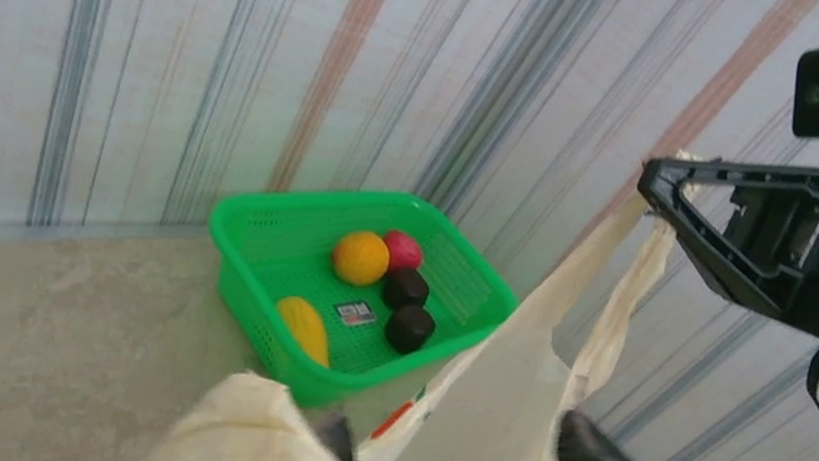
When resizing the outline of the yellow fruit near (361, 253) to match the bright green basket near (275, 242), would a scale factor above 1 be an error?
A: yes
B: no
B
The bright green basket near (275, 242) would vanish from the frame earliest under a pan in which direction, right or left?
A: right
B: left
A
